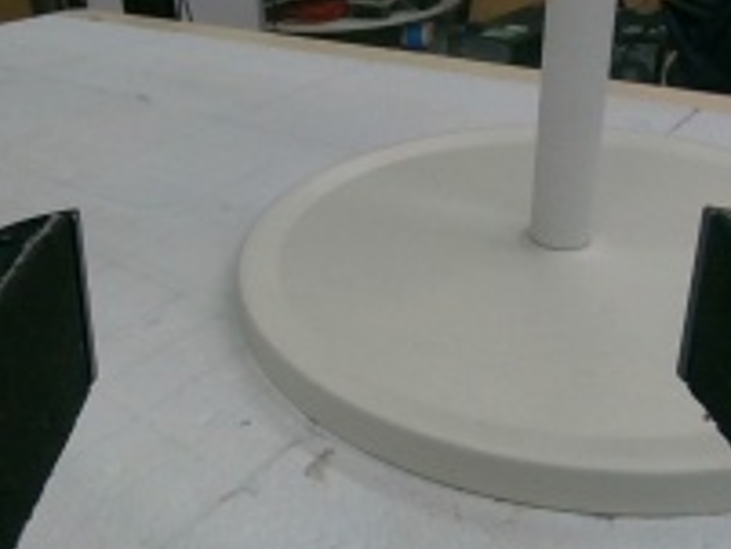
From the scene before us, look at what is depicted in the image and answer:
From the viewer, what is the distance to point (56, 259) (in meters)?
0.091

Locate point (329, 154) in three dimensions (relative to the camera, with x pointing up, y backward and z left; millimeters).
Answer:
(56, -366, 17)

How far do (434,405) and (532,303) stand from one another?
0.054 metres

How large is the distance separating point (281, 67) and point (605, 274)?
320 mm

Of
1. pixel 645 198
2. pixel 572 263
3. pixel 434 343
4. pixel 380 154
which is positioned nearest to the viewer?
pixel 434 343

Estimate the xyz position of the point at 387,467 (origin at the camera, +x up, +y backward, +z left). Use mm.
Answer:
(-45, -190, -5)

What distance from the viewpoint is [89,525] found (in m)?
0.176

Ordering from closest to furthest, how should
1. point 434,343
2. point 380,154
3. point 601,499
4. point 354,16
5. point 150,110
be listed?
point 601,499 → point 434,343 → point 380,154 → point 150,110 → point 354,16

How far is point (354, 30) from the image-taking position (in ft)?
7.722

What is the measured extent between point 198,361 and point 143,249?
8.0 centimetres

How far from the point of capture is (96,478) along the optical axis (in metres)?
0.189

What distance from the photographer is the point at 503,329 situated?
0.714ft

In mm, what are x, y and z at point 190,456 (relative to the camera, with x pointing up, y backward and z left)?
(-44, -195, 43)

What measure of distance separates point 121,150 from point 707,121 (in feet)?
0.922

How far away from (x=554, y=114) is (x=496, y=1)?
7.090 feet

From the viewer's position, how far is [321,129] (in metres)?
0.396

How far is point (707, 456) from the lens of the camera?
0.568 feet

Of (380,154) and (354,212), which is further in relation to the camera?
(380,154)

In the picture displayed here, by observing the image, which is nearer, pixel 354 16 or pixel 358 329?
pixel 358 329

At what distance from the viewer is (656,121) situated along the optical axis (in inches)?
15.03

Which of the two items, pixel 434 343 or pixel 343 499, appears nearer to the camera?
pixel 343 499

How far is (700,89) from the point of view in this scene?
110.9cm

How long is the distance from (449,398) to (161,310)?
0.105 metres
